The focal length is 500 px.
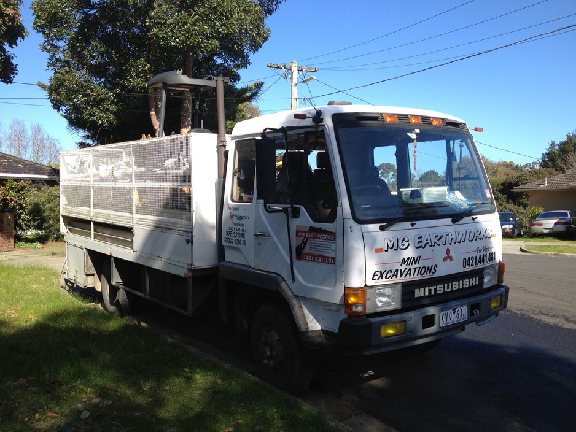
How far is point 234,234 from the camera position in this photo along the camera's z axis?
5.22 metres

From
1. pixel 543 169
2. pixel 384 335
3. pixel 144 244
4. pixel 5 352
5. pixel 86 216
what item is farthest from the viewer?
pixel 543 169

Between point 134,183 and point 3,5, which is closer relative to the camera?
point 134,183

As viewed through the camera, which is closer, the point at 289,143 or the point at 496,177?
the point at 289,143

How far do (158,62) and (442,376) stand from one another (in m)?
12.6

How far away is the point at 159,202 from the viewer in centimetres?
613

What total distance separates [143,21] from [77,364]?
39.6 ft

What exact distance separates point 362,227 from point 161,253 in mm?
3111

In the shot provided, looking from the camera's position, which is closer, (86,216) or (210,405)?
(210,405)

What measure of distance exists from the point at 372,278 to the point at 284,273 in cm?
92

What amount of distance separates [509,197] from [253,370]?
3549 cm

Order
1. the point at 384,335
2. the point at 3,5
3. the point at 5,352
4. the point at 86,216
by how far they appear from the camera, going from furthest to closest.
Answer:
the point at 3,5 → the point at 86,216 → the point at 5,352 → the point at 384,335

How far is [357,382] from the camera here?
512 cm

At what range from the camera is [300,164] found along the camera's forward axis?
14.3 ft

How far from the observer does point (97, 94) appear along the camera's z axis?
15.2 m

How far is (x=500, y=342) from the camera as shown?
20.7 ft

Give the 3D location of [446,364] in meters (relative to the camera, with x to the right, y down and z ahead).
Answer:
(1.78, 1.67, 5.59)

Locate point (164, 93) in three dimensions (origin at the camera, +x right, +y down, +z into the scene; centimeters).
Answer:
(-178, -176, 716)

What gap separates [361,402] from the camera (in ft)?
15.3

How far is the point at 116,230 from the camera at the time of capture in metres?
7.37

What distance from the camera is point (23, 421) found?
12.5 ft

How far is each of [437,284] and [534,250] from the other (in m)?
15.5

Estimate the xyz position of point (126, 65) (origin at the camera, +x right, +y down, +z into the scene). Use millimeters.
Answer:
(-4949, -4611, 15242)
